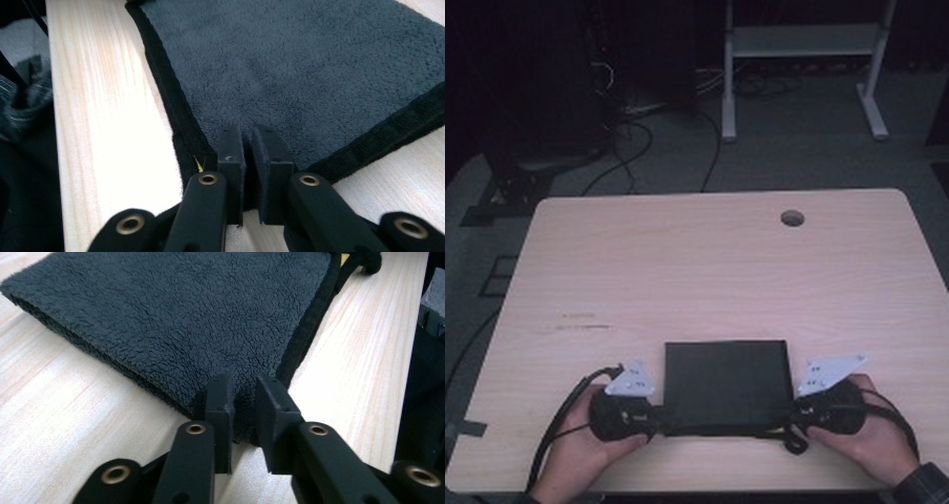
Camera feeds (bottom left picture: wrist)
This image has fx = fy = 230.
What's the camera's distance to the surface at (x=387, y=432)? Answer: Depth: 0.133 m.
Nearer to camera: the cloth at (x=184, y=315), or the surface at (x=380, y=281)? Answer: The cloth at (x=184, y=315) sits closer.
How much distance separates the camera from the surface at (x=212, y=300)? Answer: It's about 0.133 m away.
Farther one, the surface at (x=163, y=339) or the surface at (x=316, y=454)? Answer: That would be the surface at (x=163, y=339).
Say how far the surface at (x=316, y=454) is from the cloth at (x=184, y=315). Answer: Somewhere around 0.093 m.
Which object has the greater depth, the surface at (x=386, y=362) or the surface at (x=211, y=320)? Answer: It would be the surface at (x=386, y=362).
